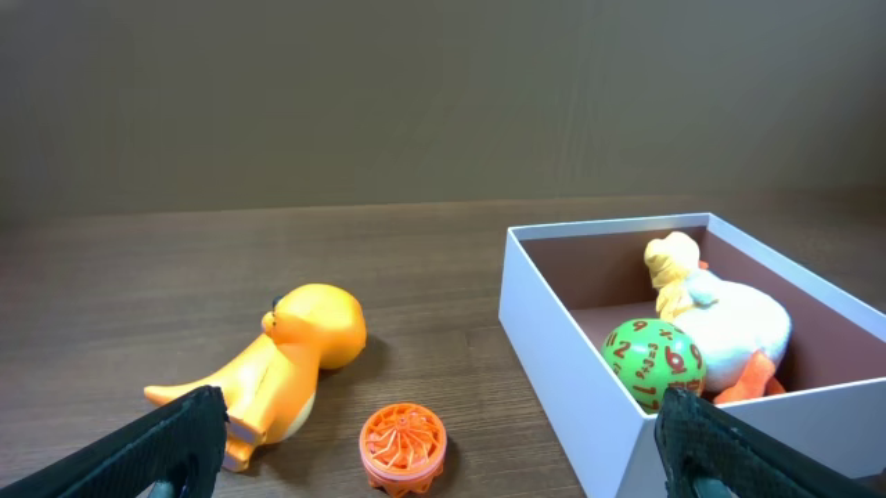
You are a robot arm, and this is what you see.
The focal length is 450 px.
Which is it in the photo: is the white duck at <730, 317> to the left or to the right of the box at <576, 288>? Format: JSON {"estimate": "right"}
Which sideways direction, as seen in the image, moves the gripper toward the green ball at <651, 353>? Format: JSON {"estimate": "right"}
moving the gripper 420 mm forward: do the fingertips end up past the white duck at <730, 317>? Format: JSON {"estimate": true}
